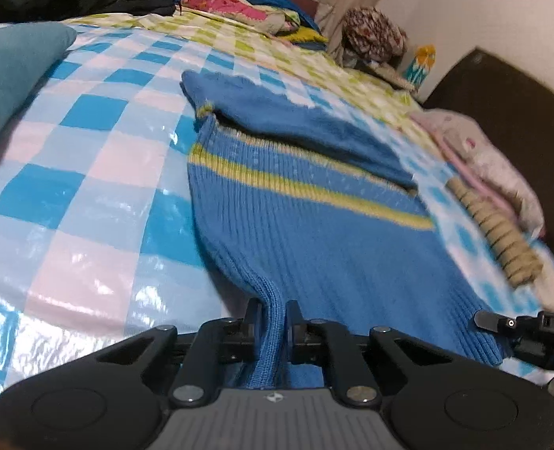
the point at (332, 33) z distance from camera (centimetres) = 187.3
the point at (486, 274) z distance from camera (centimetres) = 39.5
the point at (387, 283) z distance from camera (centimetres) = 24.6
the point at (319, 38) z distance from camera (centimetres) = 166.4
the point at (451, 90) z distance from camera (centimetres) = 136.3
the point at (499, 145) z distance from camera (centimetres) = 105.7
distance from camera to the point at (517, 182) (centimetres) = 72.0
